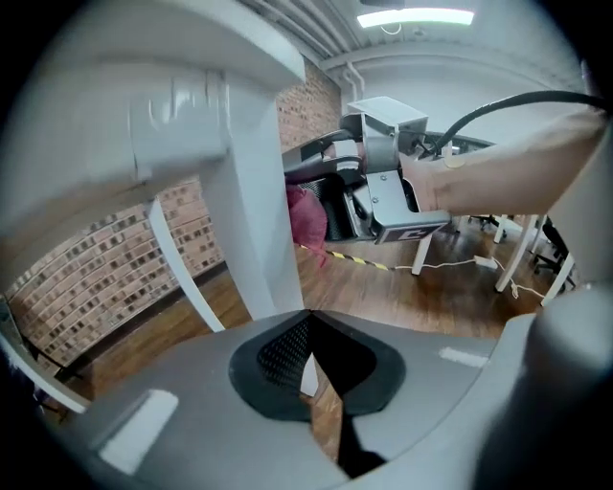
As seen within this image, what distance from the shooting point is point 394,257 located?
3.560 ft

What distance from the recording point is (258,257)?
0.11 m

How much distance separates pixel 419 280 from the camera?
824 mm

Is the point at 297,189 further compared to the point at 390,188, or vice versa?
the point at 297,189

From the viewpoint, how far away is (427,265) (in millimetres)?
935

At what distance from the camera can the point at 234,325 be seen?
66.5 cm

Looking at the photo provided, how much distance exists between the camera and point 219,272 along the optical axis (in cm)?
108.0

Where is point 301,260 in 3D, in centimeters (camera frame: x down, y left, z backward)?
(17.3, 6.6, -118.5)

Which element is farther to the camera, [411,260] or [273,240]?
[411,260]

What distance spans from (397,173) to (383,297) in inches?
33.48

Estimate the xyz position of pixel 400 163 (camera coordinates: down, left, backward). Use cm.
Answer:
(-7.0, -8.3, -10.9)

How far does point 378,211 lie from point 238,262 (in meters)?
0.12

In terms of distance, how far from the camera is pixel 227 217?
0.10m

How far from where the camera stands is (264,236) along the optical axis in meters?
0.11

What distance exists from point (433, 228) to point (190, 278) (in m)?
0.69

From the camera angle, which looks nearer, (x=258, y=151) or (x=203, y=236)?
(x=258, y=151)

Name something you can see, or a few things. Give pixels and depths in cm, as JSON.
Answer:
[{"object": "leg", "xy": [252, 230], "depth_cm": 9.8}]

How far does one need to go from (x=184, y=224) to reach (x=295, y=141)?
1442 millimetres
